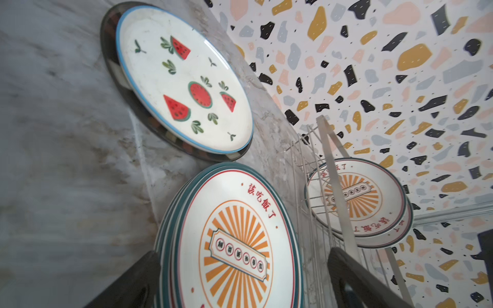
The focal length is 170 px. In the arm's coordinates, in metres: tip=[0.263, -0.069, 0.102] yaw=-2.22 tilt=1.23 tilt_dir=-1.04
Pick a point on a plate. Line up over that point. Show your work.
Plate: pixel (182, 78)
Spot straight below the gripper: (182, 269)
Gap right in the image: about -0.034 m
Gap up in the image: about 0.209 m
Image right, in the arm's axes = (cos(yaw), sin(yaw)) = (cos(-2.22), sin(-2.22)) = (-0.605, -0.797)
Image up, in the arm's axes = (-sin(yaw), cos(yaw)) = (0.797, -0.605)
Move = gap right * image right + gap up * image up = -0.034 * (-0.605, -0.797) + 0.209 * (0.797, -0.605) = (0.187, -0.099) m
New position = tip + move = (0.263, -0.069) + (0.187, -0.099) = (0.450, -0.168) m
Distance to move = sqrt(0.187^2 + (-0.099)^2) = 0.212 m
Lined up already (within 0.02 m)? 0.212 >= 0.02, so no
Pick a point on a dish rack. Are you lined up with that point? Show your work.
Dish rack: pixel (317, 275)
Spot straight below the gripper: (182, 269)
Gap right in the image: about 0.309 m
Gap up in the image: about 0.006 m (measured in the arm's xy plane; from this camera angle, the point appears below the landing spot)
Image right, in the arm's axes = (cos(yaw), sin(yaw)) = (cos(-2.22), sin(-2.22)) = (-0.605, -0.797)
Image up, in the arm's axes = (-sin(yaw), cos(yaw)) = (0.797, -0.605)
Move = gap right * image right + gap up * image up = 0.309 * (-0.605, -0.797) + 0.006 * (0.797, -0.605) = (-0.182, -0.250) m
New position = tip + move = (0.263, -0.069) + (-0.182, -0.250) = (0.081, -0.319) m
Distance to move = sqrt((-0.182)^2 + (-0.250)^2) = 0.309 m
Lined up (within 0.02 m)? 0.309 >= 0.02, so no
